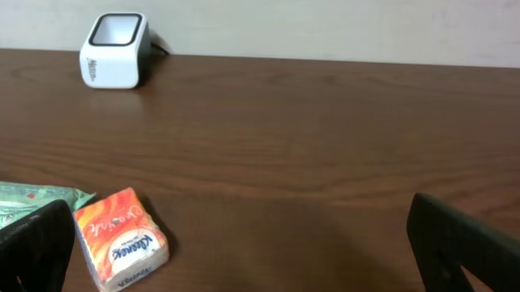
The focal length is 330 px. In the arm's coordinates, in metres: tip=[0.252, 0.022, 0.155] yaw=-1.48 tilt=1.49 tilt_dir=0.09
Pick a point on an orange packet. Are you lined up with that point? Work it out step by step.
Orange packet: pixel (123, 242)
Where the gripper would land if lowered vertically: below the picture
Offset right in the picture ≈ -0.083 m
Offset up in the picture ≈ 0.093 m
Picture right, in the arm's axes = (cos(yaw), sin(yaw)) = (cos(-1.48), sin(-1.48)) = (0.091, -0.996)
Picture up, in the arm's axes = (-sin(yaw), cos(yaw)) = (0.996, 0.091)
Move = offset right * picture right + offset up * picture up = -0.083 * (0.091, -0.996) + 0.093 * (0.996, 0.091) = (0.085, 0.091) m
New position = tip + move = (0.252, 0.022) + (0.085, 0.091) = (0.337, 0.113) m
Distance to move = sqrt(0.085^2 + 0.091^2) = 0.125 m
Lined up (within 0.02 m)? 0.125 >= 0.02, so no
